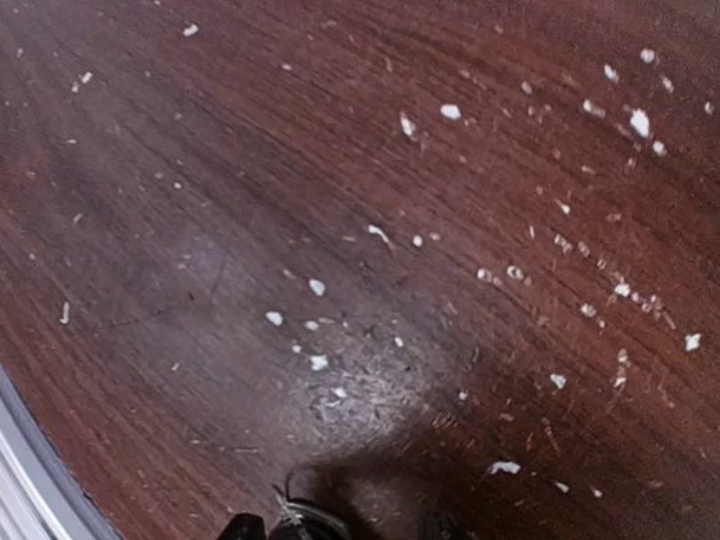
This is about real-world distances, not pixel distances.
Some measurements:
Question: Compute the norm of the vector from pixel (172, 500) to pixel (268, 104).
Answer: around 11.5 centimeters

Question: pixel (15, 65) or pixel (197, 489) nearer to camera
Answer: pixel (197, 489)

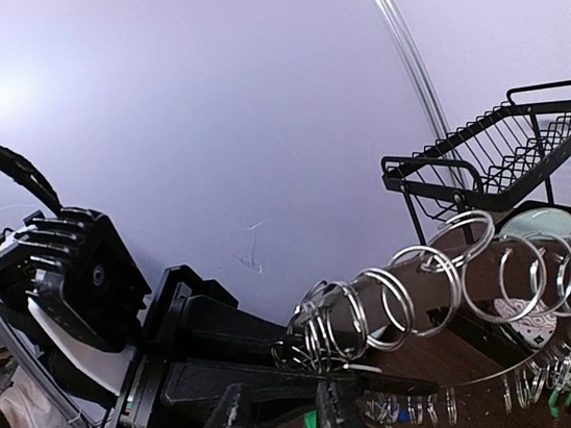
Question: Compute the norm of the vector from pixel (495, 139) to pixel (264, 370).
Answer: around 65.5 centimeters

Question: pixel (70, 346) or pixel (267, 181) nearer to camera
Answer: pixel (70, 346)

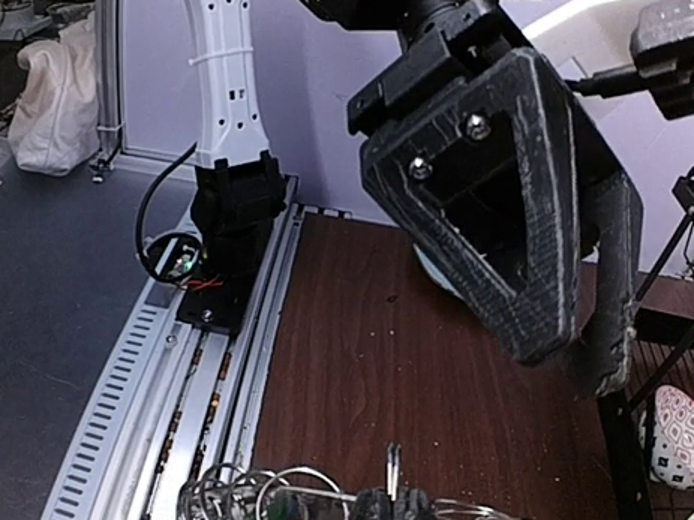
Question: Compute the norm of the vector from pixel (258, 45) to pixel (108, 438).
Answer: around 48.8 centimeters

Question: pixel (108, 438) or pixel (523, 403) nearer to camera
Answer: pixel (108, 438)

